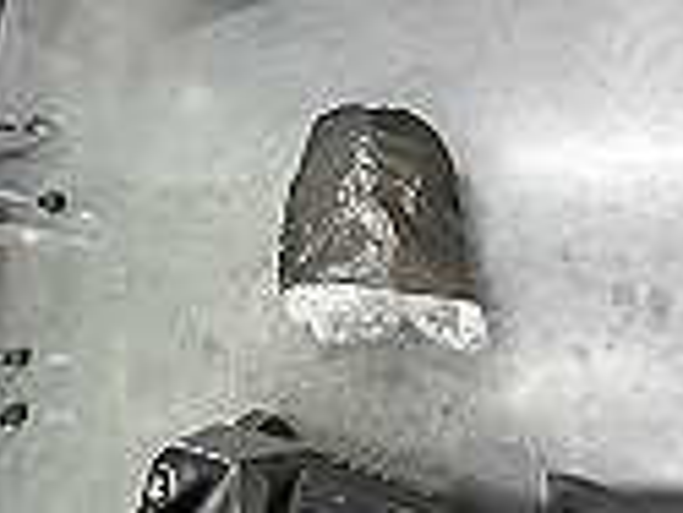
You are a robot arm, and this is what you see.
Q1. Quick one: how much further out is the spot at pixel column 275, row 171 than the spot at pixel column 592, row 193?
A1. 34.9 cm.

